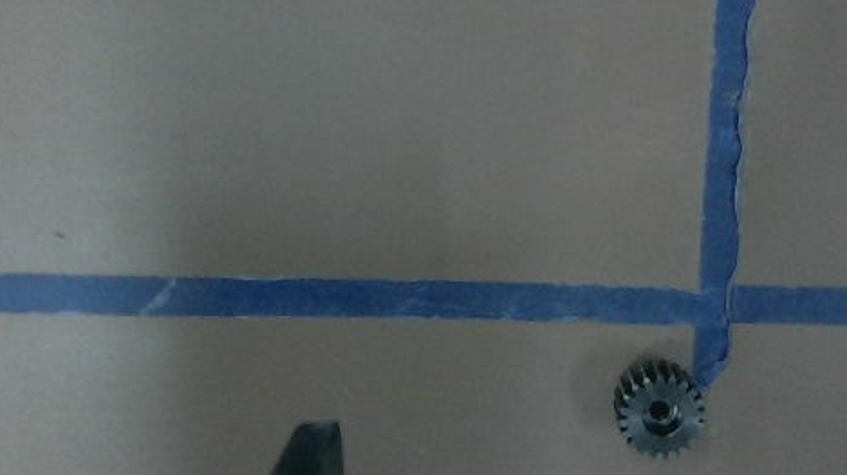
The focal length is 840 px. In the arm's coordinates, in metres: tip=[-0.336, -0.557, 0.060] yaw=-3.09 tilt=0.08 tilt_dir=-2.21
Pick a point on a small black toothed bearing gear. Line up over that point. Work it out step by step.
Small black toothed bearing gear: pixel (660, 412)
Going straight down, the gripper lands at: (566, 350)
Error right in the picture ~ 0.023 m
Error up in the picture ~ -0.015 m
Picture right, in the arm's axes = (cos(yaw), sin(yaw)) = (cos(-3.09), sin(-3.09)) = (-0.999, -0.052)
Picture up, in the arm's axes = (-sin(yaw), cos(yaw)) = (0.052, -0.999)
Move = error right * picture right + error up * picture up = 0.023 * (-0.999, -0.052) + (-0.015) * (0.052, -0.999) = (-0.024, 0.014) m
Goal = tip + move = (-0.336, -0.557) + (-0.024, 0.014) = (-0.360, -0.543) m
Length of the move = sqrt((-0.024)**2 + 0.014**2) = 0.028 m
Lined up before moving (within 0.02 m)? 0.028 >= 0.02, so no
